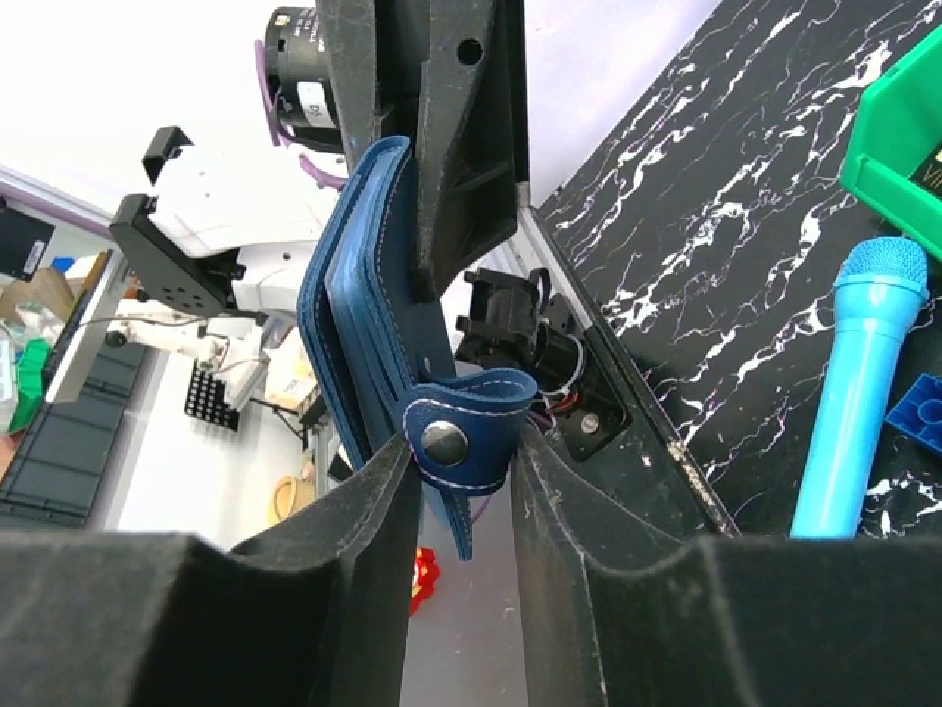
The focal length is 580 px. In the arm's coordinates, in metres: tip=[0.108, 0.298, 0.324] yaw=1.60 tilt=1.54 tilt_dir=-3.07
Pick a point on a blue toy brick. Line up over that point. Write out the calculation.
Blue toy brick: at (917, 413)
Spot straight below the gripper: (916, 623)
Error right in the image ≈ 0.052 m
Error up in the image ≈ 0.093 m
Image right, in the arm's axes = (cos(yaw), sin(yaw)) = (cos(1.60), sin(1.60)) = (-0.029, 1.000)
Image up, in the arm's axes = (-sin(yaw), cos(yaw)) = (-1.000, -0.029)
Move = error right × image right + error up × image up = 0.052 × (-0.029, 1.000) + 0.093 × (-1.000, -0.029) = (-0.095, 0.049) m
Goal = tip + move = (0.108, 0.298) + (-0.095, 0.049) = (0.013, 0.347) m
Length of the move = √((-0.095)² + 0.049²) = 0.107 m
Lined up already (within 0.02 m)? 0.107 ≥ 0.02, so no
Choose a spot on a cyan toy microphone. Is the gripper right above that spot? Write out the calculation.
Cyan toy microphone: at (880, 293)
Spot straight below the gripper: (916, 623)
Error right in the image ≈ 0.067 m (as if seen from straight overhead; perspective puts the point's pixel left of the landing spot)
Error up in the image ≈ 0.163 m
Image right, in the arm's axes = (cos(yaw), sin(yaw)) = (cos(1.60), sin(1.60)) = (-0.029, 1.000)
Image up, in the arm's axes = (-sin(yaw), cos(yaw)) = (-1.000, -0.029)
Move = error right × image right + error up × image up = 0.067 × (-0.029, 1.000) + 0.163 × (-1.000, -0.029) = (-0.165, 0.062) m
Goal = tip + move = (0.108, 0.298) + (-0.165, 0.062) = (-0.057, 0.360) m
Length of the move = √((-0.165)² + 0.062²) = 0.176 m
Lined up (within 0.02 m)? 0.176 ≥ 0.02, so no
